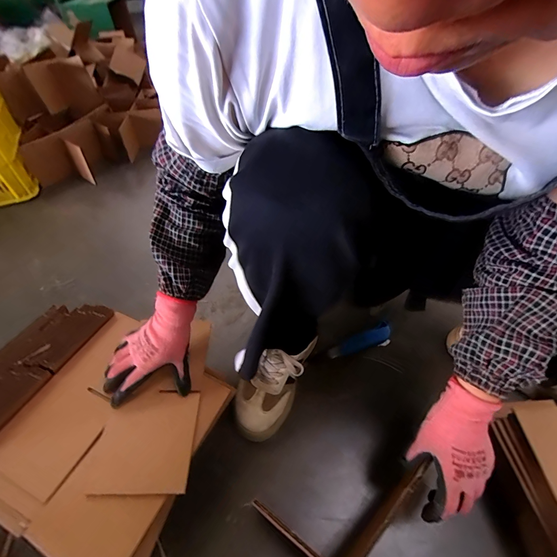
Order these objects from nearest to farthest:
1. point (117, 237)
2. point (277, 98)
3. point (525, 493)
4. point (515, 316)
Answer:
point (277, 98) < point (515, 316) < point (525, 493) < point (117, 237)

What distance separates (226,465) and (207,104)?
19.55 inches

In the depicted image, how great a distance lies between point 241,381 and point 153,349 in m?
0.165

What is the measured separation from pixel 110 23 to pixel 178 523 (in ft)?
8.300

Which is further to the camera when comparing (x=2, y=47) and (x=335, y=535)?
(x=2, y=47)

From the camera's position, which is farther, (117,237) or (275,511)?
(117,237)

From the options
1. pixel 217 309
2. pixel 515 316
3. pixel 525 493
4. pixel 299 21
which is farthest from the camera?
pixel 217 309

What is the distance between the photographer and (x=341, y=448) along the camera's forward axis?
1.670 ft

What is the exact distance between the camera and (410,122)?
0.620ft

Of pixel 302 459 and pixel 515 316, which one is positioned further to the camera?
pixel 302 459

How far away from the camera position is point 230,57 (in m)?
0.184

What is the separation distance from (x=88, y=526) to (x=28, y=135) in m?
1.084

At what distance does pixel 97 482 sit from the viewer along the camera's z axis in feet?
1.246

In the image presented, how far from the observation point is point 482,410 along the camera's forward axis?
0.335m

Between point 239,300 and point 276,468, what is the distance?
0.343 m

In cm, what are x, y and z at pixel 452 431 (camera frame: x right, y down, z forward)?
(19.9, 17.5, 34.0)

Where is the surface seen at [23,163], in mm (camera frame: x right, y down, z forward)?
(-787, -356, 919)

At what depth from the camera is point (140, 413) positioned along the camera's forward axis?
439mm

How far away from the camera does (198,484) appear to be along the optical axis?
1.485 ft

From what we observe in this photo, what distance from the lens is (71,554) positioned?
335 millimetres

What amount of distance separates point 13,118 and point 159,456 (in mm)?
1188

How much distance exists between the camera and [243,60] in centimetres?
18.4

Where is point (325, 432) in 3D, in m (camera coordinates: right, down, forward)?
(0.084, 0.271, 0.524)
